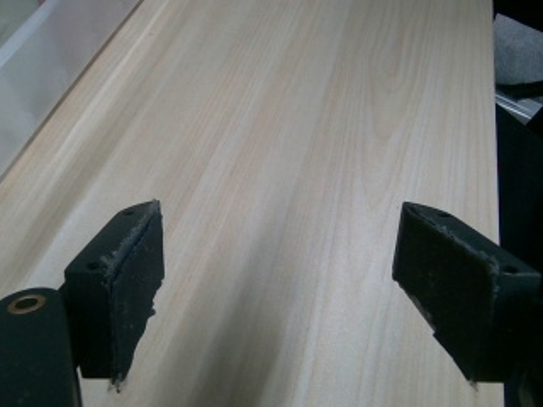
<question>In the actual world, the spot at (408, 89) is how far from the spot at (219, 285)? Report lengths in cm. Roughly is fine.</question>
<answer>Roughly 17 cm</answer>
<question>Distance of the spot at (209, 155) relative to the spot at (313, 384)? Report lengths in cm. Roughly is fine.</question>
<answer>Roughly 11 cm</answer>
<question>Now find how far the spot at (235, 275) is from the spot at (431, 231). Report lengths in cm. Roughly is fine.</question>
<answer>Roughly 8 cm</answer>
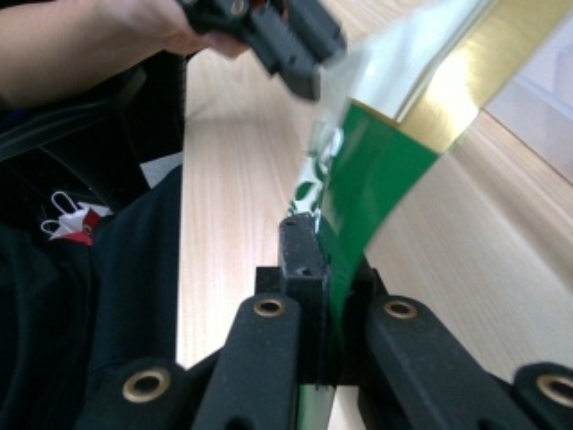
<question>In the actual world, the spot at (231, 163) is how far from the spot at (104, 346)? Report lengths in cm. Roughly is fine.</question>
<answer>Roughly 17 cm</answer>
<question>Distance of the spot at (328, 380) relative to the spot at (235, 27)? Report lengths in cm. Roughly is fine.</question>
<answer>Roughly 15 cm</answer>
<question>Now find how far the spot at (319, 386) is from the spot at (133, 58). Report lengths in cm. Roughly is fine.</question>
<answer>Roughly 36 cm</answer>
